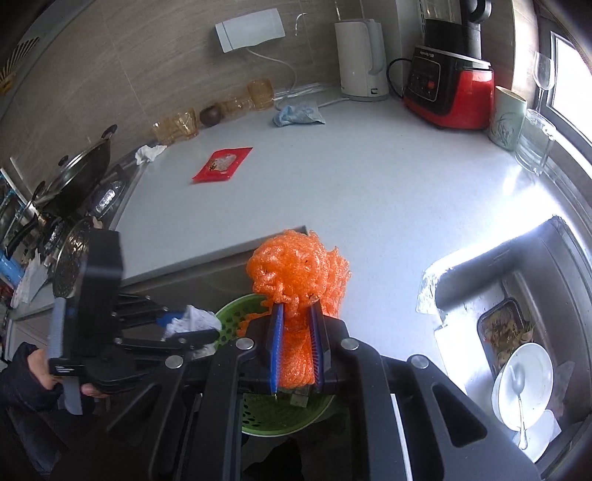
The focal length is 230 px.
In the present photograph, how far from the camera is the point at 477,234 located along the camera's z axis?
0.744 feet

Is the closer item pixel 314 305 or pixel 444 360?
pixel 314 305

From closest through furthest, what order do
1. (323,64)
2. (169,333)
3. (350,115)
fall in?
1. (169,333)
2. (350,115)
3. (323,64)

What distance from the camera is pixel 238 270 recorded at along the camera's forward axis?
355mm

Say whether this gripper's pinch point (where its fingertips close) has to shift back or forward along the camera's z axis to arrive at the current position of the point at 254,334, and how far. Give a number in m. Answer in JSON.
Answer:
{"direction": "back", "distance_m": 0.044}

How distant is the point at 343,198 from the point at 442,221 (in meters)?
0.14

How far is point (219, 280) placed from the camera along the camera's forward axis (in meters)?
0.37

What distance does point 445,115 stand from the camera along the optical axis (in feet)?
1.15

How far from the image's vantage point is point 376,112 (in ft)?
1.55

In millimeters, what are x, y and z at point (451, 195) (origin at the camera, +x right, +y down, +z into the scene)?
(231, -71, 273)

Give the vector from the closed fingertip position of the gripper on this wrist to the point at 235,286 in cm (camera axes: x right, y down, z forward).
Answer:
(-10.8, 4.0, 26.6)

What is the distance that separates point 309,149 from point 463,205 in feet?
0.94

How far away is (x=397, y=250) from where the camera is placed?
243 millimetres

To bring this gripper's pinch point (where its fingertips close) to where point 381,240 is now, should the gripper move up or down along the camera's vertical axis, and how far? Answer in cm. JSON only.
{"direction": "up", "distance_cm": 4.0}

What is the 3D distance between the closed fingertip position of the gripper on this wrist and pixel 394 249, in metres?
0.16

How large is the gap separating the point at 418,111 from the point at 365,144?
0.664ft

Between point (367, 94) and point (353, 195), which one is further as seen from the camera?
point (367, 94)

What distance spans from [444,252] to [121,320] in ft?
1.17

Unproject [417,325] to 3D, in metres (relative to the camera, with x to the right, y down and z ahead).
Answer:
(0.119, 0.080, 0.189)

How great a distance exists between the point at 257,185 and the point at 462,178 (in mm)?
344

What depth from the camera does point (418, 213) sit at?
0.876ft

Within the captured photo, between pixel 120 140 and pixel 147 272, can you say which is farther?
pixel 120 140

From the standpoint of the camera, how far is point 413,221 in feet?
0.86

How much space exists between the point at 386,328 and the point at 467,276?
0.12 meters

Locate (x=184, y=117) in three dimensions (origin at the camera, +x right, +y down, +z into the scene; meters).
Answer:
(-0.332, -0.378, 0.553)

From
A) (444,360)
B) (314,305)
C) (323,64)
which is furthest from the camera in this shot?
(323,64)

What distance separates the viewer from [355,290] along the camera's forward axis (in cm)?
22.7
